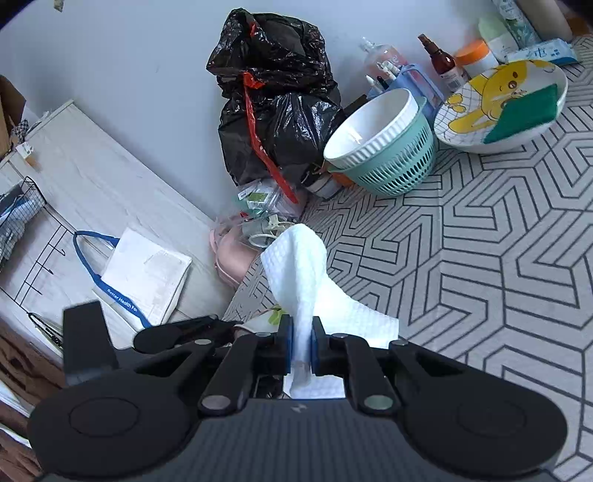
Comparing the spot at x=271, y=301 and the teal basket at pixel x=386, y=148, the more distant object is the spot at x=271, y=301.
From the look of it, the green sponge at pixel x=507, y=110 is 0.22 metres from the camera.
In camera coordinates, the spot at x=459, y=371 has a depth of 0.06 metres.
Of the spot at x=342, y=266 and the spot at x=485, y=228, the one in front from the camera's view is the spot at x=485, y=228.
